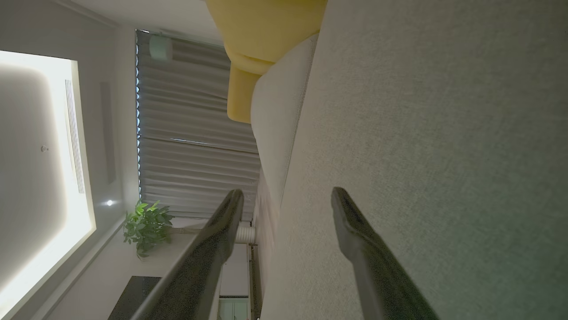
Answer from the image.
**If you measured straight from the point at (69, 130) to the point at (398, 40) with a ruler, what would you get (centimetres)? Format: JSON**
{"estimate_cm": 348.9}

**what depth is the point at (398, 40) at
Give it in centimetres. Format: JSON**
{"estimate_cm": 16.4}

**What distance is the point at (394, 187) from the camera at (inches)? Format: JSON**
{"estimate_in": 6.1}

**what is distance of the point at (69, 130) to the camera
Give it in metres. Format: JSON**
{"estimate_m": 2.447}

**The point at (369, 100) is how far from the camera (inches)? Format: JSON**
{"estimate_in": 7.5}

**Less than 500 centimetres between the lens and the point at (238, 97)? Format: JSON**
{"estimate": true}

